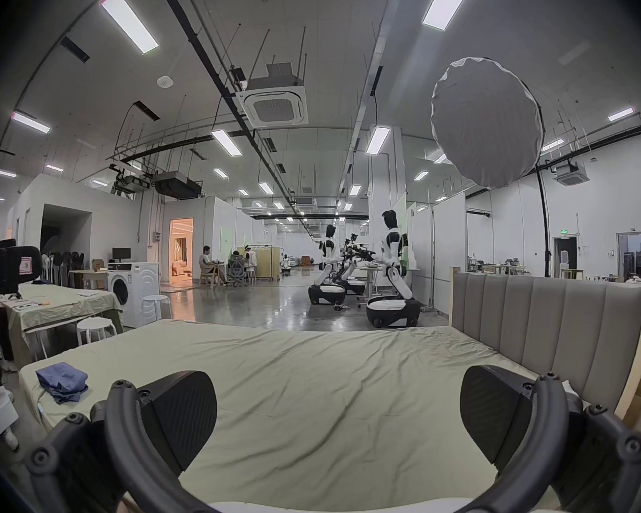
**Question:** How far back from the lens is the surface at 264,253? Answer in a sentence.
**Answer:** The z-distance from the camera to the surface at 264,253 is 782.5 centimetres.

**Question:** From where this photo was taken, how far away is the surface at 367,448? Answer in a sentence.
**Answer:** Along the camera's viewing axis, the surface at 367,448 is 34.3 centimetres out.

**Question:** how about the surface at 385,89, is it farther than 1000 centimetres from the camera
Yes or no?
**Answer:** no

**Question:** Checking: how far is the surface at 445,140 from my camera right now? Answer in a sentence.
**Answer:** The estimated depth of the surface at 445,140 from the camera is 122.4 centimetres.

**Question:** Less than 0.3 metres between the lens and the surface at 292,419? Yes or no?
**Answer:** no

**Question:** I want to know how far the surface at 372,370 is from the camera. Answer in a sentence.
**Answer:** Seen from the camera, the surface at 372,370 lies at a depth of 71.9 centimetres.

